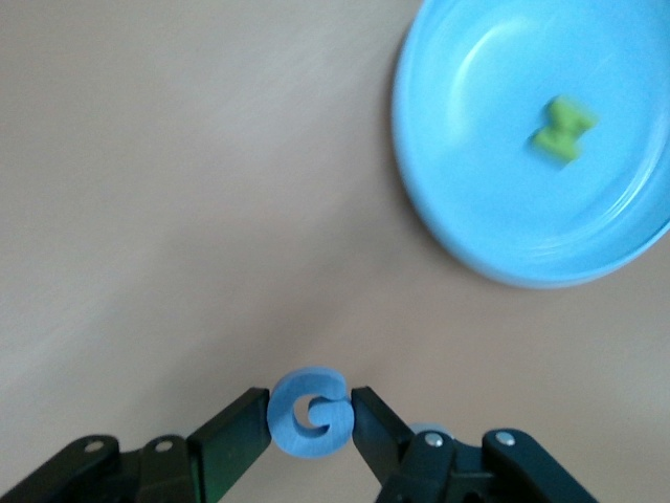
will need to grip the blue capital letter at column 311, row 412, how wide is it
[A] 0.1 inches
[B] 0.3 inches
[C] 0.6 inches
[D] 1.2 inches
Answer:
[D] 1.2 inches
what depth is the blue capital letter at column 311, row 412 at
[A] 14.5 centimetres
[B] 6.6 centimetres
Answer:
[A] 14.5 centimetres
